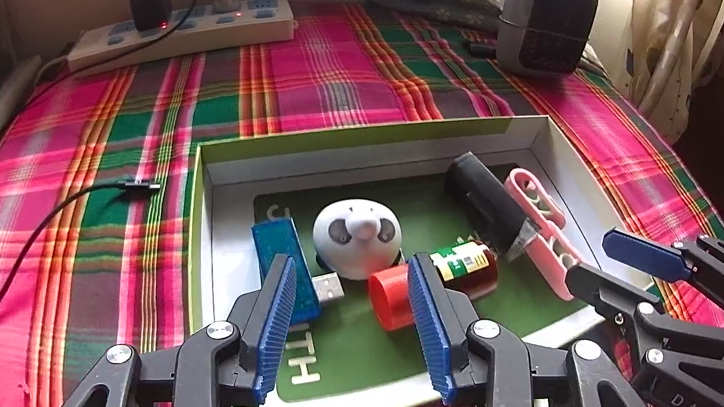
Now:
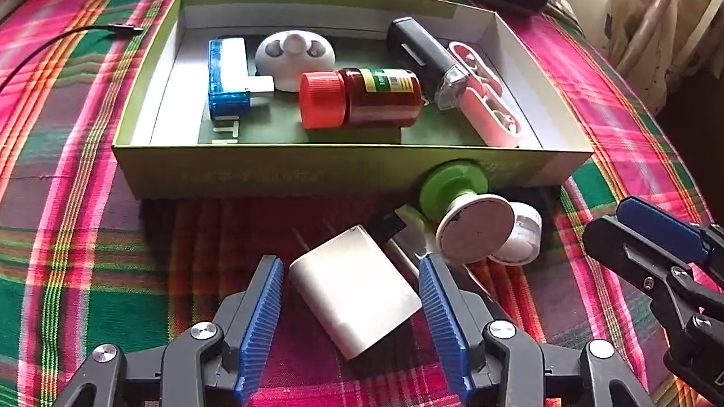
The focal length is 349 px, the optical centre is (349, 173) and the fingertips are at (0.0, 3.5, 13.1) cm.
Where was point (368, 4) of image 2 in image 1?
[418, 136]
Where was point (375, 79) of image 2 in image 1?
[450, 265]
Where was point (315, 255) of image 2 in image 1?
out of view
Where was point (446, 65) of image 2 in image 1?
[517, 221]
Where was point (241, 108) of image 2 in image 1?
[310, 317]
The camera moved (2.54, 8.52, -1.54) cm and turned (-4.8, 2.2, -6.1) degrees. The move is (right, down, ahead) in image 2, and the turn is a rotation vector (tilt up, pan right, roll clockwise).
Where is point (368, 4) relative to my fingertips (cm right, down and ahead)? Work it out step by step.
Match in image 1: (418, 136)
Lens distortion: too large to triangulate
Depth ≈ 22.9 cm
Right of the camera ≈ 1.4 cm
Down from the camera ≈ -12.1 cm
From the fingertips = (right, down, depth) − fingertips = (1.4, -12.1, 22.9) − (0.0, 3.5, 13.1) = (1.4, -15.6, 9.8) cm
Between the fingers? no
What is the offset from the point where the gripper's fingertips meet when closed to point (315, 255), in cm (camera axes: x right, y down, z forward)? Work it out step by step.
Match in image 1: out of view, so can't triangulate
Depth ≈ 12.0 cm
Right of the camera = (x − centre x) × depth / focal length = (315 − 349) × 12.0 / 349 = -1.2 cm
Down from the camera = (y − centre y) × depth / focal length = (255 − 173) × 12.0 / 349 = 2.8 cm
From the fingertips = (right, down, depth) − fingertips = (-1.2, 2.8, 12.0) − (0.0, 3.5, 13.1) = (-1.2, -0.7, -1.1) cm
Between the fingers? yes
